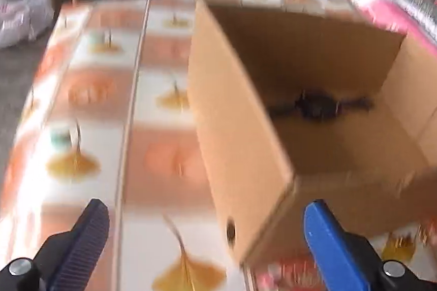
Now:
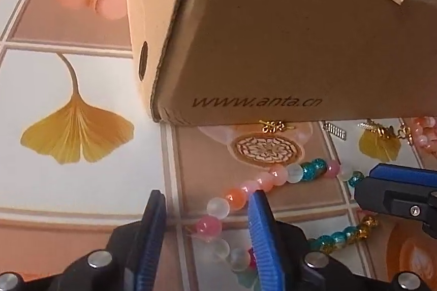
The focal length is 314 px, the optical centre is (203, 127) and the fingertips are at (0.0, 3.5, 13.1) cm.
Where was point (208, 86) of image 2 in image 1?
[276, 253]
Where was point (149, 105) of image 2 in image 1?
[237, 262]
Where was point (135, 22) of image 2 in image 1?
[217, 188]
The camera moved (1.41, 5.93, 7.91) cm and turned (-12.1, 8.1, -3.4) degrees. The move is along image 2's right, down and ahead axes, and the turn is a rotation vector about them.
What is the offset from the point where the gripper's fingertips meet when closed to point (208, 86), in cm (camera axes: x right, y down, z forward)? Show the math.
Same point in image 1: (276, 253)
Lens distortion: too large to triangulate
Depth by eye ≈ 12.9 cm
Right of the camera = (x - centre x) · depth / focal length = (208 - 203) · 12.9 / 314 = 0.2 cm
Down from the camera = (y - centre y) · depth / focal length = (86 - 127) · 12.9 / 314 = -1.7 cm
Offset = (right, down, depth) - fingertips = (0.2, -1.7, 12.9) - (0.0, 3.5, 13.1) = (0.2, -5.2, -0.2) cm
Between the fingers? no
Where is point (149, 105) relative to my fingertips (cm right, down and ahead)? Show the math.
Same point in image 1: (237, 262)
Lens distortion: too large to triangulate
Depth by eye ≈ 13.6 cm
Right of the camera = (x - centre x) · depth / focal length = (149 - 203) · 13.6 / 314 = -2.3 cm
Down from the camera = (y - centre y) · depth / focal length = (105 - 127) · 13.6 / 314 = -1.0 cm
Offset = (right, down, depth) - fingertips = (-2.3, -1.0, 13.6) - (0.0, 3.5, 13.1) = (-2.3, -4.5, 0.5) cm
Between the fingers? no
